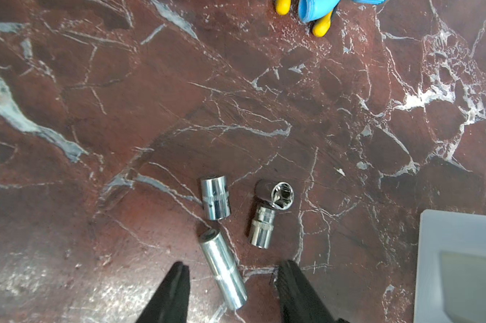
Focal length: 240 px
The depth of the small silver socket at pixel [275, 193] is 16.4 cm.
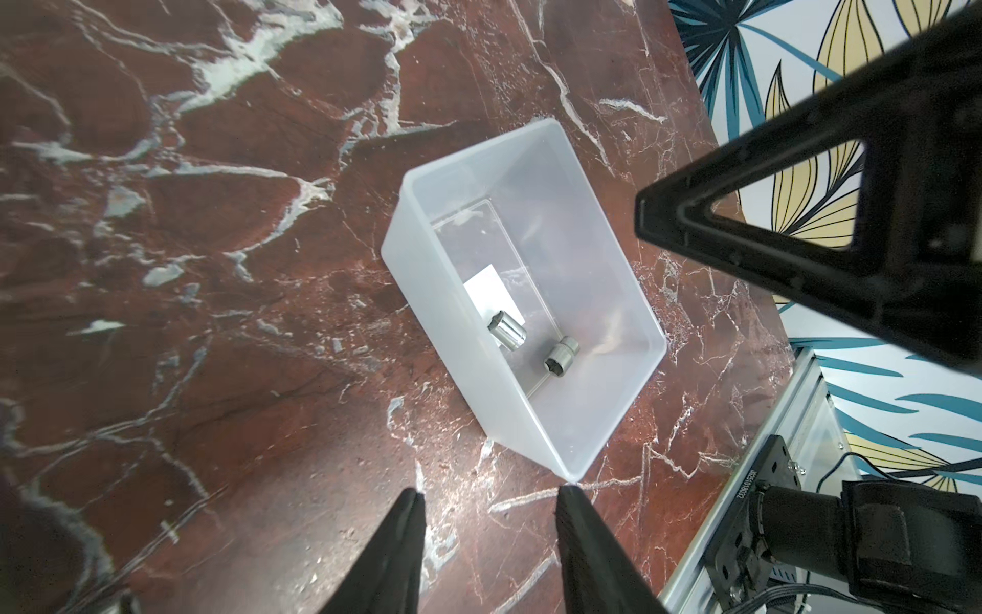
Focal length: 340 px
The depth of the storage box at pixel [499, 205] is 24.6 cm.
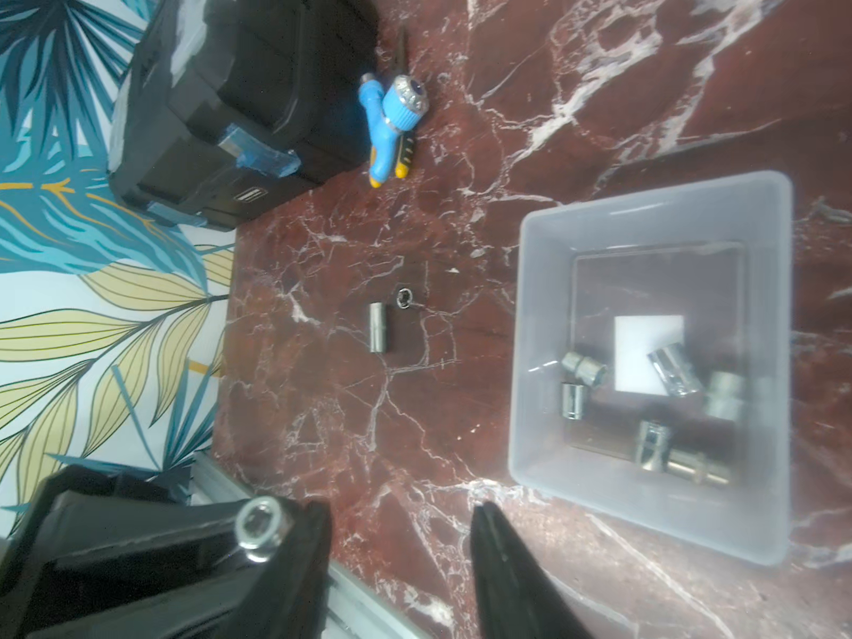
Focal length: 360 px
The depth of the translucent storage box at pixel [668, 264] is 22.2 cm.
